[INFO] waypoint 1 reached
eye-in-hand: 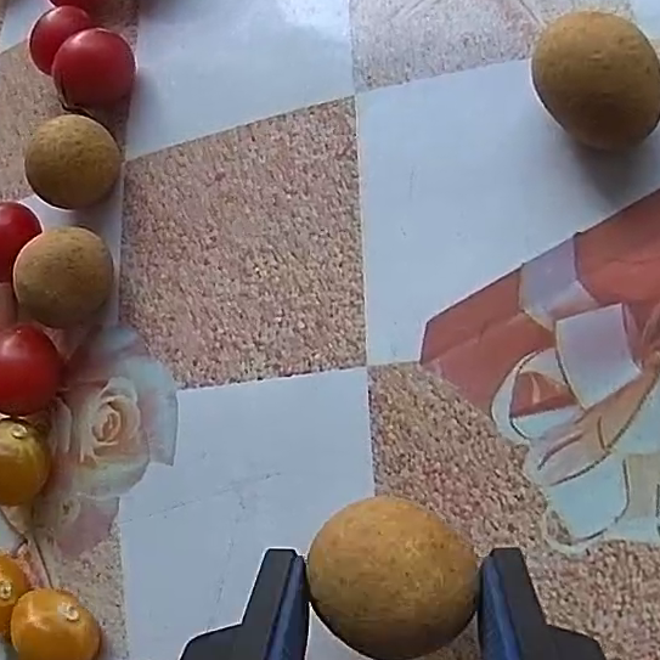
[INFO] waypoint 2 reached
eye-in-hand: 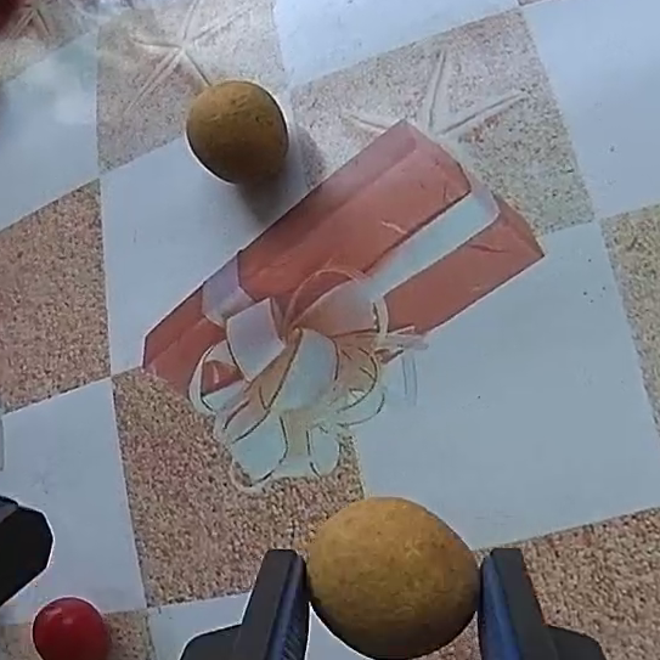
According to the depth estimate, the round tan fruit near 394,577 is 110 mm from the camera.
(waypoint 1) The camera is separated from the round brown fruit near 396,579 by 110 mm.
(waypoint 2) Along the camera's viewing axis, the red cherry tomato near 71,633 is 175 mm out.
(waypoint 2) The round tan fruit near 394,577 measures 25 mm across.
